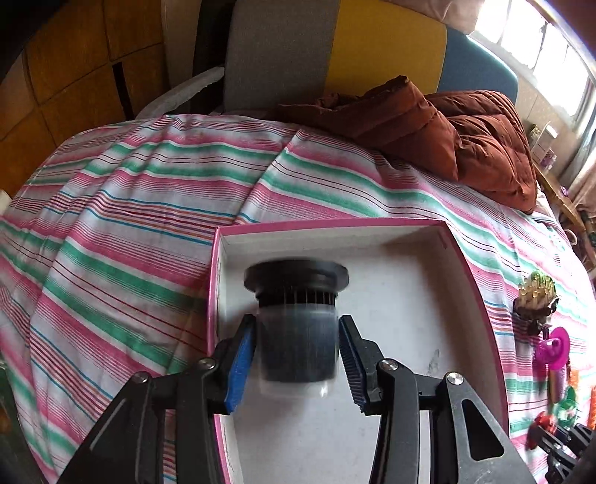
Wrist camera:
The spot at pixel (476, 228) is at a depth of 21.9 centimeters.
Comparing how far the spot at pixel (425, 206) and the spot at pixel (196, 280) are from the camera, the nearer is the spot at pixel (196, 280).
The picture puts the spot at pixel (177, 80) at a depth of 81.7 centimeters.
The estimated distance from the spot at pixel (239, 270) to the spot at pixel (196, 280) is 3.4 centimeters.
